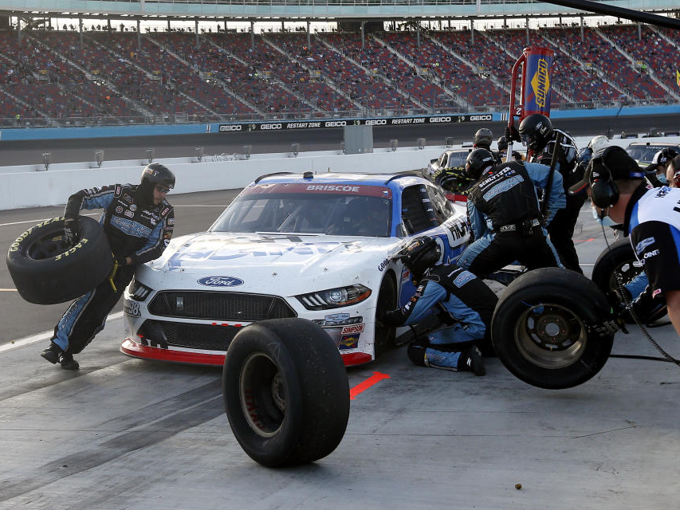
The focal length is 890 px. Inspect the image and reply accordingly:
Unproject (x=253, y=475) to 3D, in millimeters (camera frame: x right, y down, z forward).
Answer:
(-431, 1094, 4415)

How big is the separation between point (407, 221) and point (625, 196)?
3.32 meters

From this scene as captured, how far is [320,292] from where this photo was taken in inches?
245

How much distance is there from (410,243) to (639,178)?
8.80 feet

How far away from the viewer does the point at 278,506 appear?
397 cm

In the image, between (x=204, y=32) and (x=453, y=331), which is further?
(x=204, y=32)

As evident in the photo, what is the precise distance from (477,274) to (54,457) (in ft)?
12.9

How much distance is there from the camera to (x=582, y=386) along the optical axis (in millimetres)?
5967

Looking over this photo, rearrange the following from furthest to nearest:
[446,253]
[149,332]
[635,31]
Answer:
[635,31], [446,253], [149,332]

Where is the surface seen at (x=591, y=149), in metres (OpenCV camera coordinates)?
(3.17, -1.33, 11.22)

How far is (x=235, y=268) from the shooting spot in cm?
642

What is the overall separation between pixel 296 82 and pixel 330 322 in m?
49.6

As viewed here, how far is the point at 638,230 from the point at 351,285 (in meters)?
2.47

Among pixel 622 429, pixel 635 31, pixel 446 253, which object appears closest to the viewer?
pixel 622 429

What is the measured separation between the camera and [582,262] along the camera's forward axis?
1175 centimetres

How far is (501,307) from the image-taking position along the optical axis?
18.0 feet

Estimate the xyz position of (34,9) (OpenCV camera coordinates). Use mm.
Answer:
(-17290, -13882, 50398)

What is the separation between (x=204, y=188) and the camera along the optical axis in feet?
91.2

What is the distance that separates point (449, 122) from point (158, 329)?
48.3m

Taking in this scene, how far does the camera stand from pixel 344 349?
20.4ft

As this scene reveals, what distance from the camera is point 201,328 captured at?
626 centimetres

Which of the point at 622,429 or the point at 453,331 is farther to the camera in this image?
the point at 453,331
